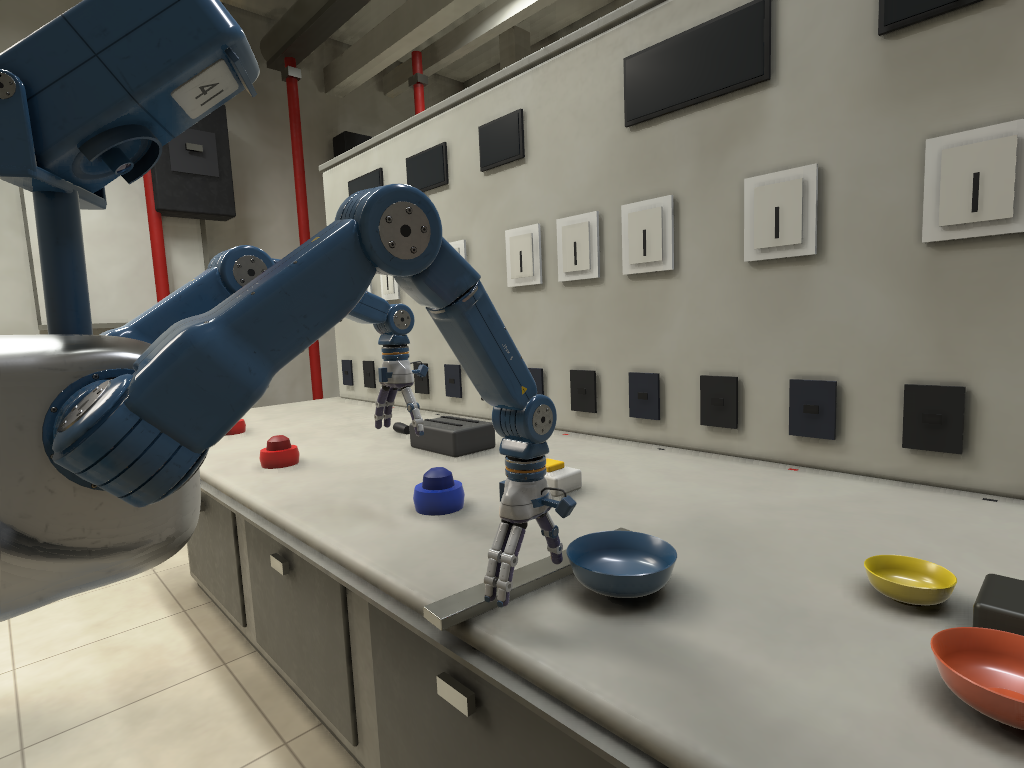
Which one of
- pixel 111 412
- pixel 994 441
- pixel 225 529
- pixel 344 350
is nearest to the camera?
pixel 111 412

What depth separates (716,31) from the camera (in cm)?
151.0

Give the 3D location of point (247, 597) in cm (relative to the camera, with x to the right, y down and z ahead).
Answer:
(-104.8, 84.6, 220.2)

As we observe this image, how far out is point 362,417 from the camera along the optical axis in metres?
2.646

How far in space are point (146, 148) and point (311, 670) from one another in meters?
1.602

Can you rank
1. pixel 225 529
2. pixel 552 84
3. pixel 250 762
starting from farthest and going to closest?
1. pixel 225 529
2. pixel 552 84
3. pixel 250 762

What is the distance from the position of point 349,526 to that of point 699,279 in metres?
1.180

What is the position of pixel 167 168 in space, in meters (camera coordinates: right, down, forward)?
(-2.803, -1.753, 4.523)

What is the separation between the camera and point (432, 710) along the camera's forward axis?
124.0 cm

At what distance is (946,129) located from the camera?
119.8cm

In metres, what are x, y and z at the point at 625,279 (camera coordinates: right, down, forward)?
(0.373, -0.343, 1.827)

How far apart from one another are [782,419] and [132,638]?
271.6 cm

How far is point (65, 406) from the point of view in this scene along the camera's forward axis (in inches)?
20.76

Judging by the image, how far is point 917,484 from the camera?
1.316 meters

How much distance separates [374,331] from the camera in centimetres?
302.3

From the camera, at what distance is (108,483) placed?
48.5 centimetres

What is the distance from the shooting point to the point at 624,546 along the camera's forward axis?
0.945 meters

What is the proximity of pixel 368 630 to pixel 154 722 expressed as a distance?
1038mm

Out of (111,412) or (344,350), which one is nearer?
(111,412)

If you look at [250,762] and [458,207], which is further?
[458,207]

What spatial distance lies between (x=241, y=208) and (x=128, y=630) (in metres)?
4.059

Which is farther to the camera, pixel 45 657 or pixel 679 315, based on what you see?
pixel 45 657

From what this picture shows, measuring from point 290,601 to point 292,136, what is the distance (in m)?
4.709
